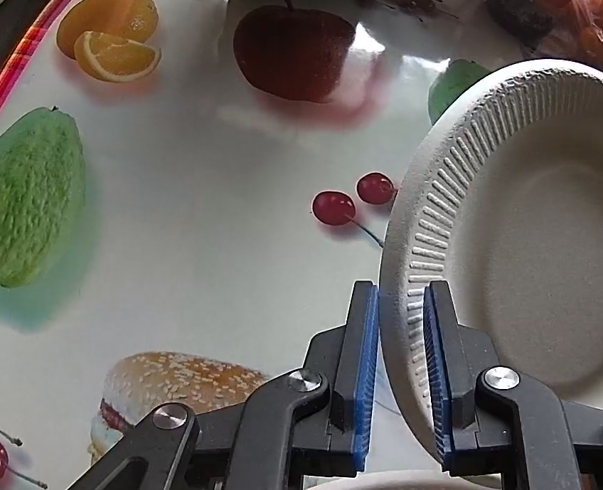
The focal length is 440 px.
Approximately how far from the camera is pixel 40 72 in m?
0.202

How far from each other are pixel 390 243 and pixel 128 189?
0.129 meters

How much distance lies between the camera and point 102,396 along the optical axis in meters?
0.163

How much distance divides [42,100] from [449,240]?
0.213 metres

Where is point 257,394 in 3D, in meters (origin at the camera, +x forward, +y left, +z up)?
(0.081, 0.009, -0.029)

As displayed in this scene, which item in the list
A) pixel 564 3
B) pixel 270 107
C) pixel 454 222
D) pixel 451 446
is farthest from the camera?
pixel 564 3

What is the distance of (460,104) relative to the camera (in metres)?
0.127

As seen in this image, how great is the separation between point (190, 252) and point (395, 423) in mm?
116

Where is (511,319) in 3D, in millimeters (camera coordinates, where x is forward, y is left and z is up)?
(143, -74, -29)

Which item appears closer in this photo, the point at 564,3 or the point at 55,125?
the point at 55,125

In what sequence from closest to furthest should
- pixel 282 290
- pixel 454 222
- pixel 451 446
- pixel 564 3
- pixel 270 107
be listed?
1. pixel 451 446
2. pixel 454 222
3. pixel 282 290
4. pixel 270 107
5. pixel 564 3

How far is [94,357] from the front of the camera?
16.7cm

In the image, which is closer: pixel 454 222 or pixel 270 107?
pixel 454 222

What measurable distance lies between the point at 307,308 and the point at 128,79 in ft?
0.496

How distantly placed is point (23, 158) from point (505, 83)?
0.219 metres

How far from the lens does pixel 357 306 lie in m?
0.109

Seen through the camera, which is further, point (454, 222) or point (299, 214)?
point (299, 214)

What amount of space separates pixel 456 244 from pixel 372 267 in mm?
69

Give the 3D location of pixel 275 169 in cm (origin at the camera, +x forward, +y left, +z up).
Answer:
(21.2, 1.3, 3.6)

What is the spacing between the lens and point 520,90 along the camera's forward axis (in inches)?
5.09

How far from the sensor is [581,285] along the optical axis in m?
0.148

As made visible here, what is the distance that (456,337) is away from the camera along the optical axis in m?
0.091

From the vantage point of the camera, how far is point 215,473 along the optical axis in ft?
0.235
